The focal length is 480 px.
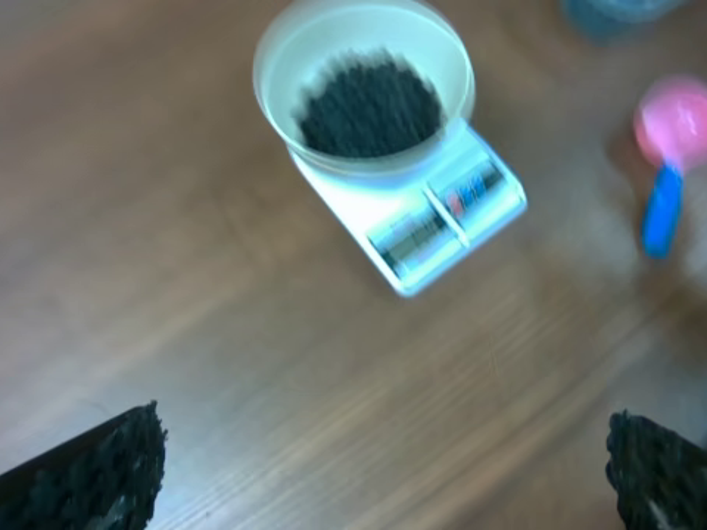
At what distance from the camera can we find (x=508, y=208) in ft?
1.385

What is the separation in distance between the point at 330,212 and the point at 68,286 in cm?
23.9

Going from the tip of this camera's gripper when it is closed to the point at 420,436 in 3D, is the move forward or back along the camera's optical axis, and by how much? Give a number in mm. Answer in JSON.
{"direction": "forward", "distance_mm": 289}

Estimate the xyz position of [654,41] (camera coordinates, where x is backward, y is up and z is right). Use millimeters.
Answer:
(-490, 244, 329)

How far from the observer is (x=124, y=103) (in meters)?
0.498

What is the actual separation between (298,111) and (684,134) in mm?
366

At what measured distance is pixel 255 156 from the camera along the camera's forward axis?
0.471 metres

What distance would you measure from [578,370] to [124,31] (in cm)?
56.5

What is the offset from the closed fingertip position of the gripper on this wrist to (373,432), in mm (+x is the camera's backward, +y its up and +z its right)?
(-293, -102, 9)

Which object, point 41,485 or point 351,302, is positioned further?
point 351,302

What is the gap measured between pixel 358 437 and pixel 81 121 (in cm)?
40.5

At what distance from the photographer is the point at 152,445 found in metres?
0.096

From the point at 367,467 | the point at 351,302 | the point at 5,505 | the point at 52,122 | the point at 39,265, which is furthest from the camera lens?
the point at 52,122

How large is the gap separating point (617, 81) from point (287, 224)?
372 mm

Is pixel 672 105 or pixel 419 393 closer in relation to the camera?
pixel 419 393

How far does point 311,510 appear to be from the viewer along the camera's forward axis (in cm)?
37.3

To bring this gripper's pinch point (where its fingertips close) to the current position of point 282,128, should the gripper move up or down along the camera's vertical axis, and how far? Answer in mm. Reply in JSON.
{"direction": "up", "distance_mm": 140}

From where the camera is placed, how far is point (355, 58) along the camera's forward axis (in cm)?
43.7

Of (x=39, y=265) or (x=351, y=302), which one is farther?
(x=39, y=265)

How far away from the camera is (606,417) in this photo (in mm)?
379

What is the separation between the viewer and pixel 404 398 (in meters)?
0.394

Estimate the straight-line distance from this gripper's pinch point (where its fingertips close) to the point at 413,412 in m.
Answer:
0.311

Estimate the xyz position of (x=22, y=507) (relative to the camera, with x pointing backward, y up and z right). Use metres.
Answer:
(-0.066, -0.032, -0.043)

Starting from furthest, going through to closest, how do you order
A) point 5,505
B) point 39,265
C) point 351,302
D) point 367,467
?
1. point 39,265
2. point 351,302
3. point 367,467
4. point 5,505

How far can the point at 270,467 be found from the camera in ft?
1.263

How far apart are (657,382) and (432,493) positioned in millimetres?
214

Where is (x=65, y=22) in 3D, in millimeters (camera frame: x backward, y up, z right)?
(-533, 258, -304)
